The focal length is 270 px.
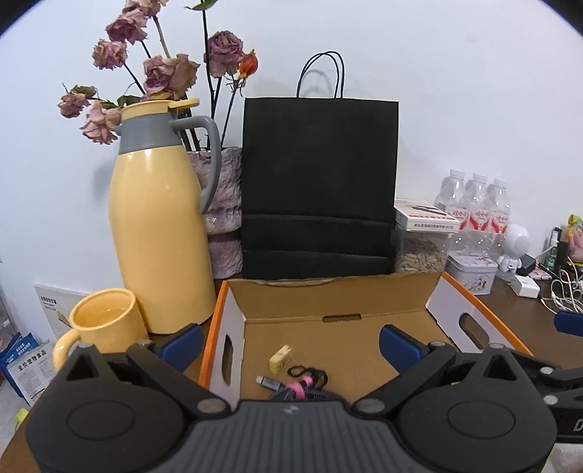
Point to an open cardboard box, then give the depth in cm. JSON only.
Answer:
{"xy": [338, 301], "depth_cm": 38.0}

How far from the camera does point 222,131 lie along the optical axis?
48.3 cm

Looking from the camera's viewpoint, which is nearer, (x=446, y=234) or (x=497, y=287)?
(x=446, y=234)

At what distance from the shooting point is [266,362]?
1.019ft

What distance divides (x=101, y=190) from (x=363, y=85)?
67.6cm

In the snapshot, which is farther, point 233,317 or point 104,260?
point 104,260

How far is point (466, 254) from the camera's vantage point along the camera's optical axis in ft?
1.552

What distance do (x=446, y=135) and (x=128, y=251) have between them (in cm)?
61.2

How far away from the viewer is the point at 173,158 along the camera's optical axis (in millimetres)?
296

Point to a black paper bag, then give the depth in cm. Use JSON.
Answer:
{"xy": [320, 186], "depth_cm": 42.3}

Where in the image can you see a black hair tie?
(299, 371)

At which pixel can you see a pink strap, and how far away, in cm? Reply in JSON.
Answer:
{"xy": [297, 389], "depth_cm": 24.9}

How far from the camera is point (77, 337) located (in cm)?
23.0

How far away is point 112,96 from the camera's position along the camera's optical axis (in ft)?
1.484

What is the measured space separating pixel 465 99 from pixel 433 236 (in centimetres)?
33.4

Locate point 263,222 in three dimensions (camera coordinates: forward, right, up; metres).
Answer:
(0.453, -0.048, 0.070)

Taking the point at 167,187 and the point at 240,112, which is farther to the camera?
the point at 240,112

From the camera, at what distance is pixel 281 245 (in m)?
0.467

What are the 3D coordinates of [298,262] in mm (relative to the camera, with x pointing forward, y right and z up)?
(474, 11, 2)

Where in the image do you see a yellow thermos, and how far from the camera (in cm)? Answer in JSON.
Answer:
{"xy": [160, 233], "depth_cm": 30.2}

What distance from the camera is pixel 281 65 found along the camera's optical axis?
42.8 cm

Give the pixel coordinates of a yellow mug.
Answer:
[104,324]

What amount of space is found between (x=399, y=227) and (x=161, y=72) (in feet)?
1.458
